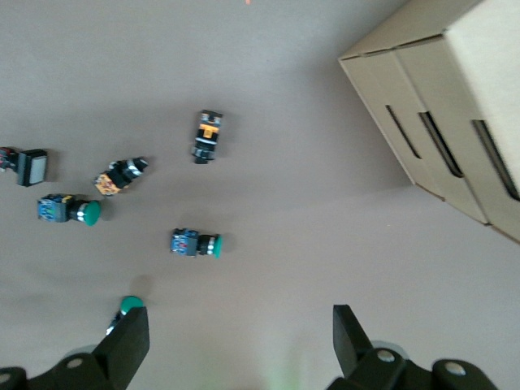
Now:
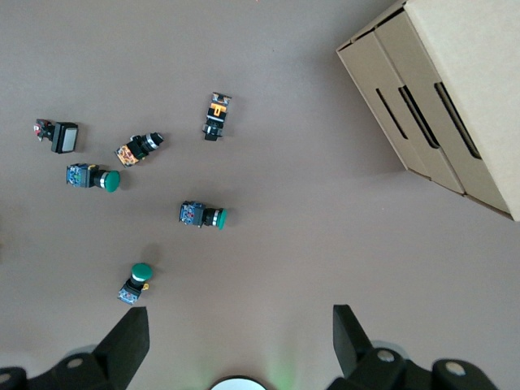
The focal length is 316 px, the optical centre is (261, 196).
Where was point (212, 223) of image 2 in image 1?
[207, 252]
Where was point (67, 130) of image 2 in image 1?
[35, 160]
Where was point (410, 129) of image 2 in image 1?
[427, 152]
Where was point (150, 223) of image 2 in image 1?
[138, 254]
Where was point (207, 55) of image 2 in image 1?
[193, 68]
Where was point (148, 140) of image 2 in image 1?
[130, 167]
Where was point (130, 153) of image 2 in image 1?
[110, 183]
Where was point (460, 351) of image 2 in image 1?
[464, 358]
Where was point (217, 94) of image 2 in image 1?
[207, 113]
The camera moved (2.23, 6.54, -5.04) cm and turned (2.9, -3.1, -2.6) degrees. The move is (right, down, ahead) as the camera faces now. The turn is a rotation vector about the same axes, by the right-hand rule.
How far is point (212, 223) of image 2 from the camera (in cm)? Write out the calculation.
In image 1: (207, 252)
Lens distortion: small
Corrected for the turn = (207, 252) rotated by (-2.9, 3.1, 2.6) degrees = (221, 266)
Parallax in y = 266 − 223 = 43 px
Pixels from centre = 266 − 196 = 70 px
Depth = (focal length × move down − pixels from centre × move ahead) ÷ parallax = (316 × 6.54 − 70 × (-5.04)) ÷ 43 = (2066.64 − (-352.8)) ÷ 43 = 2419.44 ÷ 43 = 56.3 cm
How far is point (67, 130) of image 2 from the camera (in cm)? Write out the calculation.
In image 1: (35, 160)
Lens distortion: small
Corrected for the turn = (35, 160) rotated by (-2.9, 3.1, 2.6) degrees = (62, 168)
Parallax in y = 168 − 130 = 38 px
Pixels from centre = 168 − 196 = -28 px
Depth = (focal length × move down − pixels from centre × move ahead) ÷ parallax = (316 × 6.54 − (-28) × (-5.04)) ÷ 38 = (2066.64 − 141.12) ÷ 38 = 1925.52 ÷ 38 = 50.7 cm
